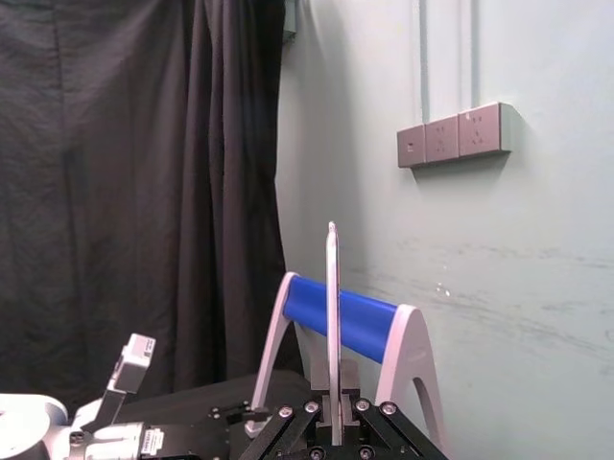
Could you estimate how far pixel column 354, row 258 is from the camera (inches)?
44.6 in.
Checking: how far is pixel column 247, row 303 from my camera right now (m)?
1.027 m.
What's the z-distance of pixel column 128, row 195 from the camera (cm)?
120.9 cm.
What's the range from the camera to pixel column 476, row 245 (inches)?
30.2 in.
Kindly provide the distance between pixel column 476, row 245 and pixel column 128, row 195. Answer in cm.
103.6 cm.
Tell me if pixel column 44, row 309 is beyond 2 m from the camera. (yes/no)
No.
